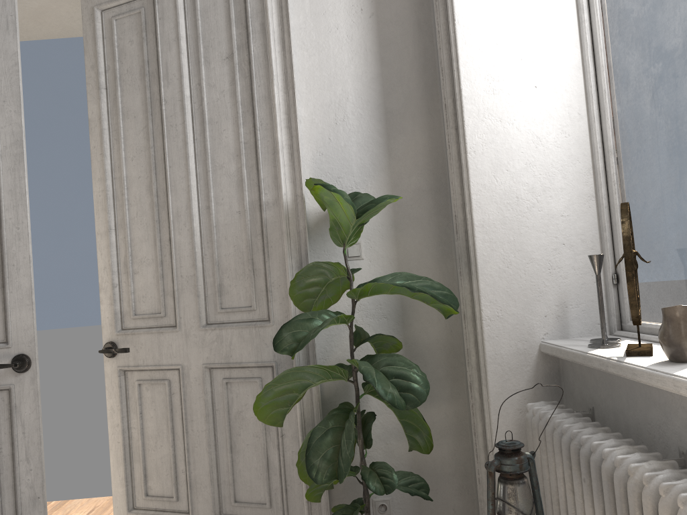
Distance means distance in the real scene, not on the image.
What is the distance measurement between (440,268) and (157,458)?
1.59 m

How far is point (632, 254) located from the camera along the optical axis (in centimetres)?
159

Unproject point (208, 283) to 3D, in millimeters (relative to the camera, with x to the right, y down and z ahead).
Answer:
(-609, 97, 2694)

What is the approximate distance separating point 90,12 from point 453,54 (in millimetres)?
1883

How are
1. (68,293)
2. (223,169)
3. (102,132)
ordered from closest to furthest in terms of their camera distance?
(223,169) → (102,132) → (68,293)

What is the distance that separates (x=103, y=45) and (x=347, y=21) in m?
1.26

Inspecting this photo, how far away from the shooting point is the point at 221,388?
2.67 metres

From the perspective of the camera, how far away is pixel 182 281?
107 inches

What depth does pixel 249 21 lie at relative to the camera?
8.52 ft

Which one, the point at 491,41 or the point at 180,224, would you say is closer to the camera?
the point at 491,41

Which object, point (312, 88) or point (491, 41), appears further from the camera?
point (312, 88)

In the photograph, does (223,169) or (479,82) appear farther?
(223,169)

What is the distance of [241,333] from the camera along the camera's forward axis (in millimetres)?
2606

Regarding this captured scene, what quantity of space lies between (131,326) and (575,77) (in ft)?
7.30

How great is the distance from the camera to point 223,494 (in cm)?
265

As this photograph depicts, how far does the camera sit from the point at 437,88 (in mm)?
2559

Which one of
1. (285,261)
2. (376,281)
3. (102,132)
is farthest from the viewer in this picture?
(102,132)

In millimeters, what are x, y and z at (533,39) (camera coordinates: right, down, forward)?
(700, -826, 2199)

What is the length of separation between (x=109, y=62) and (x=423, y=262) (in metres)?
1.83

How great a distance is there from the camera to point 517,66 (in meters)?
2.19

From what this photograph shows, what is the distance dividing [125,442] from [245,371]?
0.76 metres

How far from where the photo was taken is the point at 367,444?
2.14 metres

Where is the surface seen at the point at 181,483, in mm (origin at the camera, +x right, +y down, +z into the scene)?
(-747, 1020, 2743)
